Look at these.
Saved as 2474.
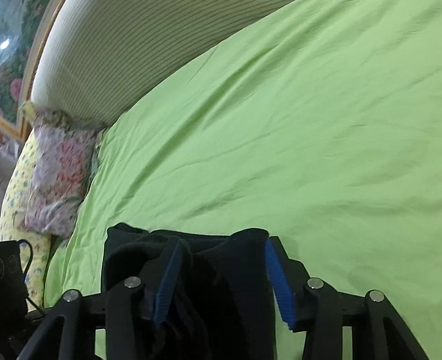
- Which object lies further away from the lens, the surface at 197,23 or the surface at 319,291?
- Looking at the surface at 197,23 and the surface at 319,291, the one further back is the surface at 197,23.
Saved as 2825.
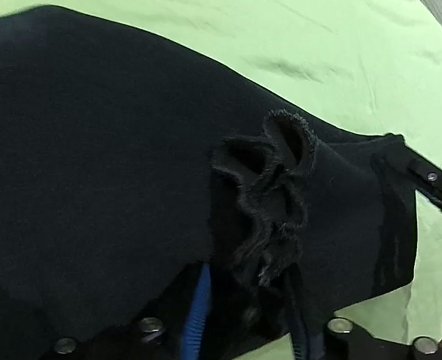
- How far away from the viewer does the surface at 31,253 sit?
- The estimated depth of the surface at 31,253 from the camera is 93 millimeters.
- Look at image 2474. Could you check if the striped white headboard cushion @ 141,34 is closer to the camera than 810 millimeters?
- yes
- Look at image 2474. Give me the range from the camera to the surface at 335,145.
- Relative to the camera, the surface at 335,145 sits at a depth of 173 millimeters.
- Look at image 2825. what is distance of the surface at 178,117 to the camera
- The camera sees the surface at 178,117 at a depth of 129 millimeters.
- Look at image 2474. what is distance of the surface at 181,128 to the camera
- The surface at 181,128 has a depth from the camera of 339 millimeters.
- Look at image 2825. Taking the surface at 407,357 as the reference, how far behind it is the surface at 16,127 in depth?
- The depth gap between the surface at 407,357 and the farther surface at 16,127 is 39 millimeters.
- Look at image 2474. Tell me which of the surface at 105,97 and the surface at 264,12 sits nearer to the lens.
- Between the surface at 105,97 and the surface at 264,12, the one that comes first in depth is the surface at 264,12.
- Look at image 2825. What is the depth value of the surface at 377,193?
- From where the picture was taken, the surface at 377,193 is about 186 millimeters away.
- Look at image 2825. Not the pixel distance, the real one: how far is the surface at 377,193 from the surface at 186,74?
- A string stretched from the surface at 377,193 to the surface at 186,74 would measure 150 millimeters.
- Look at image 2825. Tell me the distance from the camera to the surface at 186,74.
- The camera sees the surface at 186,74 at a depth of 134 millimeters.
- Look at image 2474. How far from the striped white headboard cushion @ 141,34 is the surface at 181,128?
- The surface at 181,128 and the striped white headboard cushion @ 141,34 sit about 231 millimeters from each other.
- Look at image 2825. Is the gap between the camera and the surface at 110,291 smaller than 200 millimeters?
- yes
